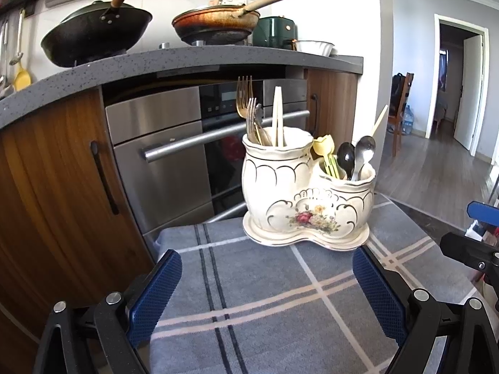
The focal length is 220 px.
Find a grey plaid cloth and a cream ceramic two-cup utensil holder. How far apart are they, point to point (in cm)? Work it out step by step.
Grey plaid cloth: at (260, 330), depth: about 19.9 cm
Cream ceramic two-cup utensil holder: at (295, 202), depth: about 25.2 cm
Offset across the image: about 13.8 cm
Depth offset = 25.2 - 19.9 = 5.3 cm
Distance = sqrt(offset across the image^2 + depth offset^2) = sqrt(13.8^2 + 5.3^2) = 14.8 cm
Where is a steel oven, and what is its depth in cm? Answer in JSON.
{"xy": [178, 149], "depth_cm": 38.7}
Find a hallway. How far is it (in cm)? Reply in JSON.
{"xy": [434, 176], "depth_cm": 160.3}
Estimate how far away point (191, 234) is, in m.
0.328
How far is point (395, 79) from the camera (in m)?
1.629
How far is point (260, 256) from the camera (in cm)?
29.3
